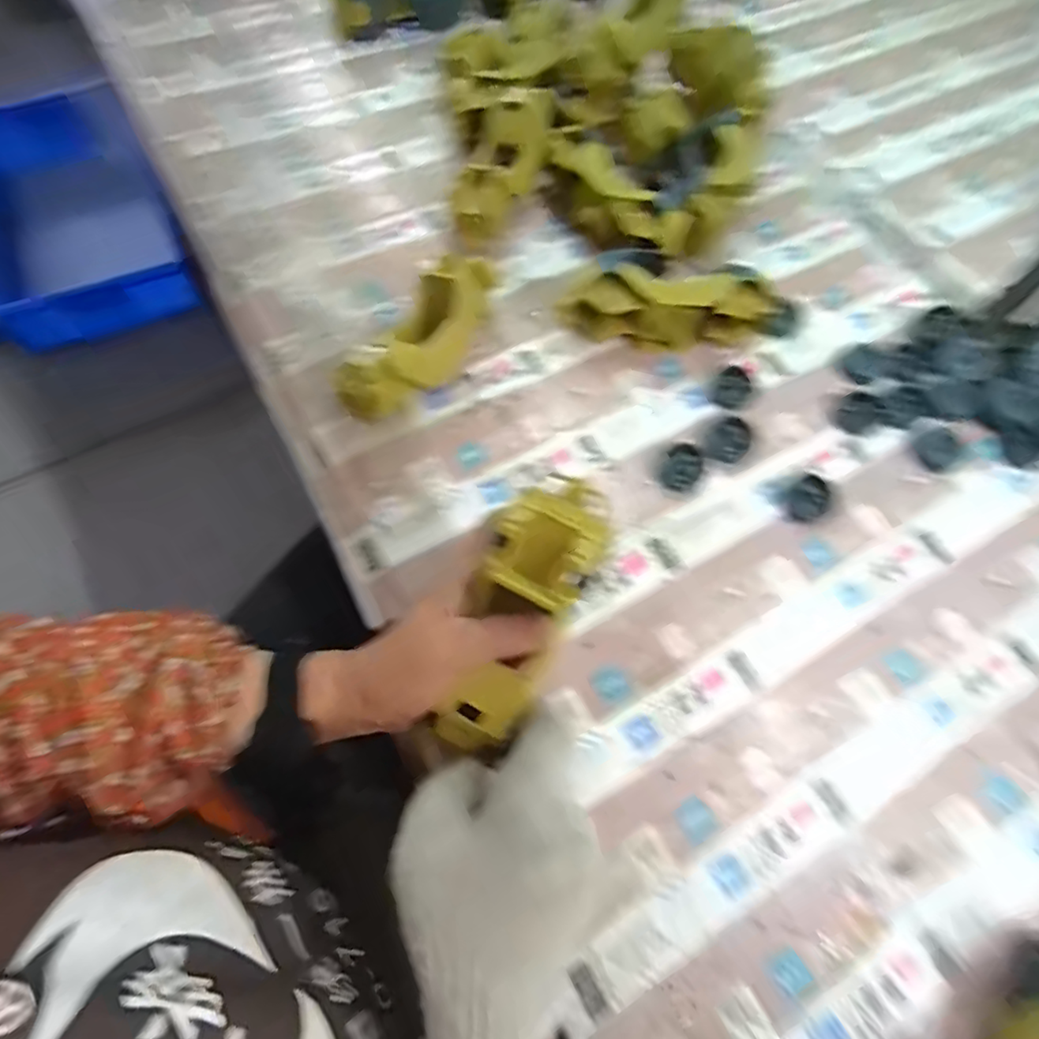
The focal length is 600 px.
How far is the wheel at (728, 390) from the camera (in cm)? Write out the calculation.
Opposite edges: (708, 388), (754, 388)
Real size: about 3.8 cm
Apparent size = 754 - 708 = 46 px
Depth = focal length * real size / apparent size = 600 * 3.8 / 46 = 49.6 cm
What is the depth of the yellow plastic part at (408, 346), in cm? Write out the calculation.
Opposite edges: (492, 267), (355, 417)
Real size: about 15.9 cm
Apparent size = sqrt((492 - 355)^2 + (417 - 267)^2) = 203 px
Depth = focal length * real size / apparent size = 600 * 15.9 / 203 = 47.0 cm
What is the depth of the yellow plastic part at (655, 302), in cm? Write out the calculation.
Opposite edges: (561, 298), (771, 315)
Real size: about 17.4 cm
Apparent size = sqrt((771 - 561)^2 + (315 - 298)^2) = 211 px
Depth = focal length * real size / apparent size = 600 * 17.4 / 211 = 49.5 cm
